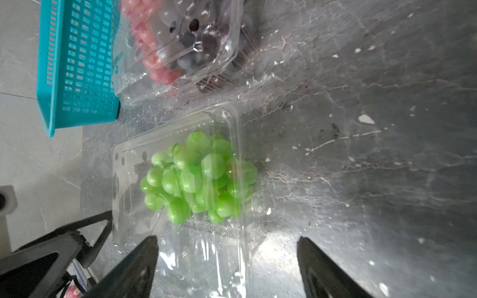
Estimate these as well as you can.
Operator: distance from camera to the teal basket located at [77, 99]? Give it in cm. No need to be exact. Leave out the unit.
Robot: 29
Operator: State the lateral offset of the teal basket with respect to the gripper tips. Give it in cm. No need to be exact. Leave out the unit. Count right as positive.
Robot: -27
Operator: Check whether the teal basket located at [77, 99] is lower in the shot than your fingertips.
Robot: no
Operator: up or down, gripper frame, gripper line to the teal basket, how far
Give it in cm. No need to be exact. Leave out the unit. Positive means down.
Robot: -3
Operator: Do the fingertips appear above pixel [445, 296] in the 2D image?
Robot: yes
